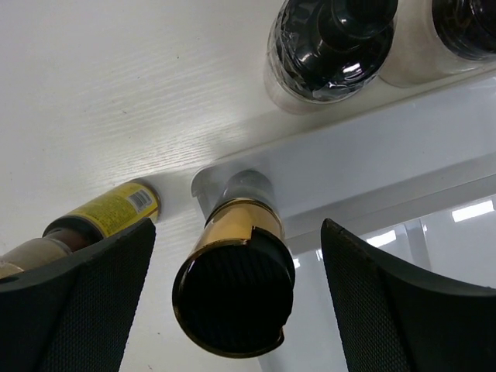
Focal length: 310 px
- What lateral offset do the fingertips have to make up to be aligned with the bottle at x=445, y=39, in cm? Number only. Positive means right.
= 11.0
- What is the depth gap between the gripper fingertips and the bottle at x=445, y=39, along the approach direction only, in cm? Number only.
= 8.2
